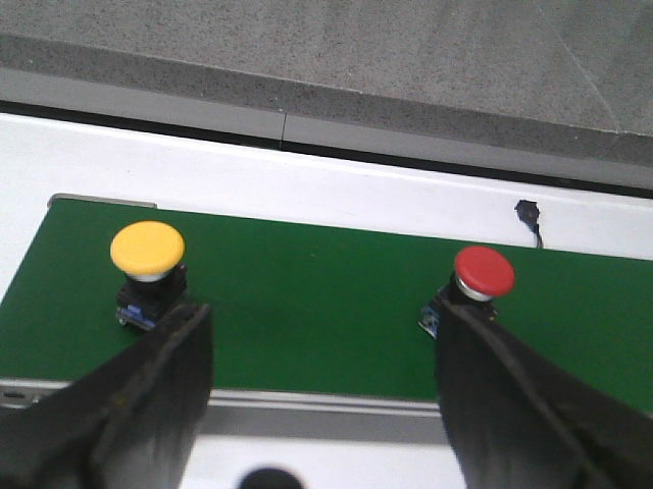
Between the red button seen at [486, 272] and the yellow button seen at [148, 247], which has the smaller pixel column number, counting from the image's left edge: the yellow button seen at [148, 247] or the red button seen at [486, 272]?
The yellow button
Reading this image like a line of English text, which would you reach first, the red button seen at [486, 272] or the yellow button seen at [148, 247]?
The yellow button
